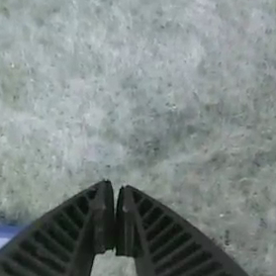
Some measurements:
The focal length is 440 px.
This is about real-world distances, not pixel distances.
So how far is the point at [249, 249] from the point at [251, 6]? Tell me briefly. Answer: 82 mm or so.
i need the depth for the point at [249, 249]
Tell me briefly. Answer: 153 mm, roughly.
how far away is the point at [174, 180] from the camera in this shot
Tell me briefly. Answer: Approximately 148 mm.
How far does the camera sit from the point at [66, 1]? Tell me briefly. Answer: Estimated at 141 mm.
